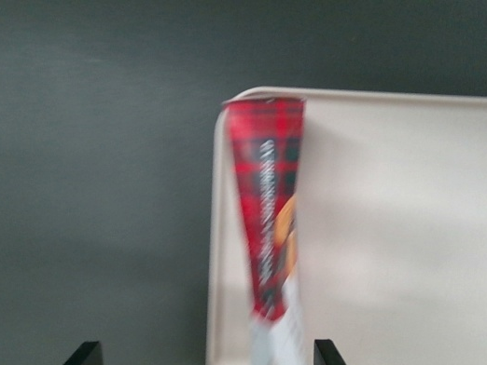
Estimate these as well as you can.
The arm's lateral step to align the jaws with the box at (269, 214) is 3.3cm right.
In the wrist camera image, the vertical offset of the box at (269, 214) from the gripper's pointing line is 5.3cm up.
Along the tool axis, the box at (269, 214) sits beyond the tool tip by 5.0cm.
